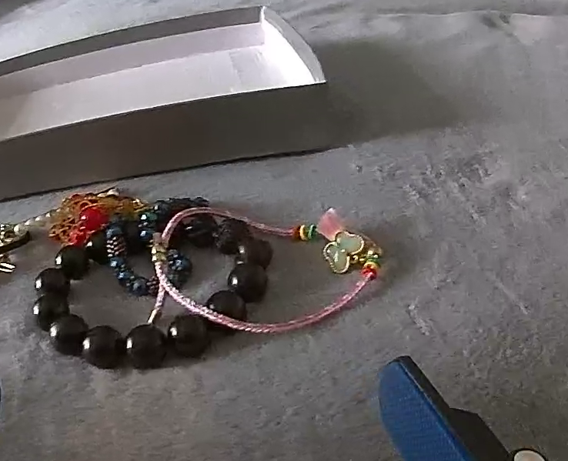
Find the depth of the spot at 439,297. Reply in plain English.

It's 165 millimetres away.

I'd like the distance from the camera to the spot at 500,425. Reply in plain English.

121 millimetres or so.

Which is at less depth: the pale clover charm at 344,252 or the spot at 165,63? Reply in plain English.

The nearer one is the pale clover charm at 344,252.

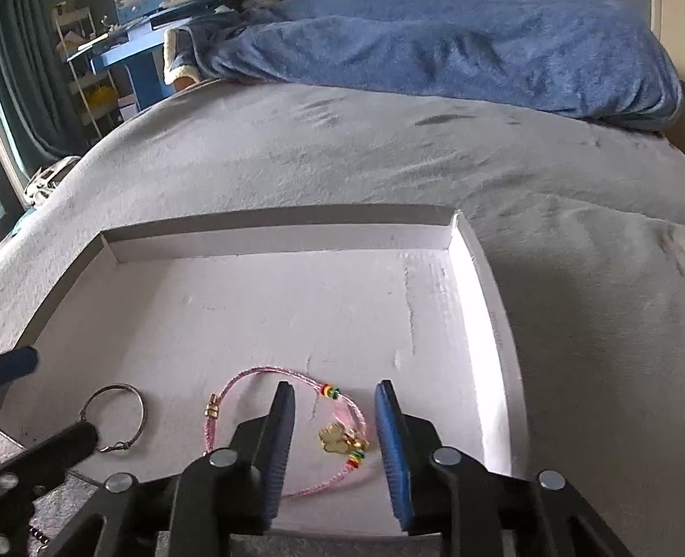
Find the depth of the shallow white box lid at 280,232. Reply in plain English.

It's 243 millimetres away.

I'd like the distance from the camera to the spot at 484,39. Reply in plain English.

655 millimetres or so.

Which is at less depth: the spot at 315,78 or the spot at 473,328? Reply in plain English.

The nearer one is the spot at 473,328.

